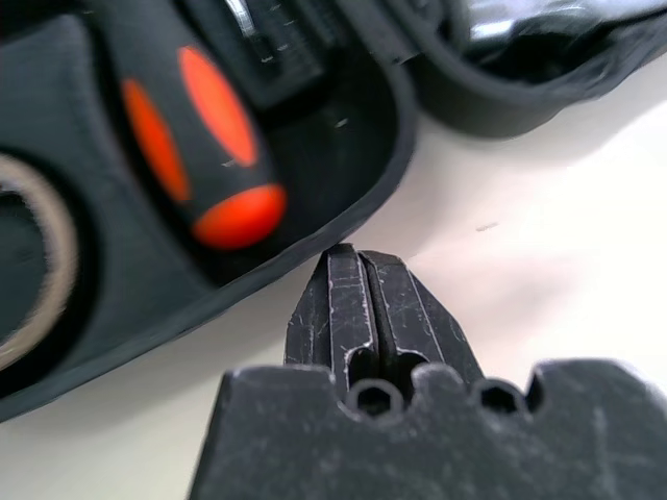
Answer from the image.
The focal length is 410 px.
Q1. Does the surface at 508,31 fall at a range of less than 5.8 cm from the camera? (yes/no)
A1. No

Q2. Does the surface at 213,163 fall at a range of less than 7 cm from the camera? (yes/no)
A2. No

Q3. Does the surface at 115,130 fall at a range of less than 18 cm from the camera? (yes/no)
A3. Yes

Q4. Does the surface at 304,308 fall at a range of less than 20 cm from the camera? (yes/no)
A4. Yes

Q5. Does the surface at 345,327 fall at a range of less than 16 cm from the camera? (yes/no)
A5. Yes

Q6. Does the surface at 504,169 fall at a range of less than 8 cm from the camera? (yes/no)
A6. No

